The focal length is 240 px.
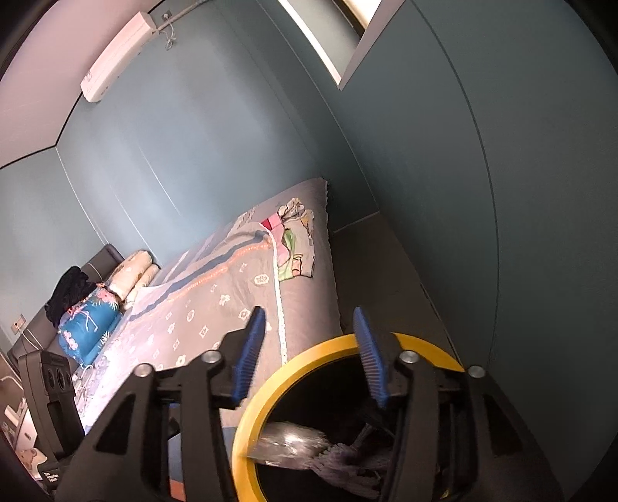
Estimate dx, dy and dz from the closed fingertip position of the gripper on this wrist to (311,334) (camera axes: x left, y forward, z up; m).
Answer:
(0.000, 0.332, -0.134)

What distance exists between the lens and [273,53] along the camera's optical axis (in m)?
1.187

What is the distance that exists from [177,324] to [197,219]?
131.5cm

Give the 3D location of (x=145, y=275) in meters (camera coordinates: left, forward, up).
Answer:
(1.537, 1.814, -0.228)

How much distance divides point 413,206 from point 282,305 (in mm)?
450

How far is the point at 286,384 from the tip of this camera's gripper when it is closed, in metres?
0.190

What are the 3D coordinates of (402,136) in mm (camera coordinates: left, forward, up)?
(-183, 411, 229)

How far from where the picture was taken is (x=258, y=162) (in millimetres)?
1595

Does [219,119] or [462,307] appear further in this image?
[219,119]

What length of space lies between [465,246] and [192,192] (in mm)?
1895

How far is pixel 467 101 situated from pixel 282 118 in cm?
153.3

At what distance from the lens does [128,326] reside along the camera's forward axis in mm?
972

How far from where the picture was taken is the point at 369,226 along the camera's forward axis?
63.33 inches

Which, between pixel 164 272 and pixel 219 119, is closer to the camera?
pixel 219 119

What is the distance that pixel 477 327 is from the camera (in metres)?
0.383

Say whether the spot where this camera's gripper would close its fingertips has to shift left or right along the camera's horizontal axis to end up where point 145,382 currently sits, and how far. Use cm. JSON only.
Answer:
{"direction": "left", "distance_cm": 6.0}

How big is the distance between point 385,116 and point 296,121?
3.895 feet

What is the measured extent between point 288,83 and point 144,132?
1252mm

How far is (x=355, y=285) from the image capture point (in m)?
1.201

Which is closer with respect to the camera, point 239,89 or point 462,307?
point 462,307

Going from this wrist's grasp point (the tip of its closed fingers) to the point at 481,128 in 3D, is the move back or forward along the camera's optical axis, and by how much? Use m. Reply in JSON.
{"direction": "forward", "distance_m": 0.026}

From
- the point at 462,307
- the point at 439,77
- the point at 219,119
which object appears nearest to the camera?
the point at 439,77

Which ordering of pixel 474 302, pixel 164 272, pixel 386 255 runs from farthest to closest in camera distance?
pixel 164 272 → pixel 386 255 → pixel 474 302

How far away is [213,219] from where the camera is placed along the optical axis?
1.823 meters

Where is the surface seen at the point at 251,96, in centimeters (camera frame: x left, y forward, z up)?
(41.0, 135.3, 106.4)

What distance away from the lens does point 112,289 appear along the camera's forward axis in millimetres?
1397

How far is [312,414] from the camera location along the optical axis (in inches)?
10.90
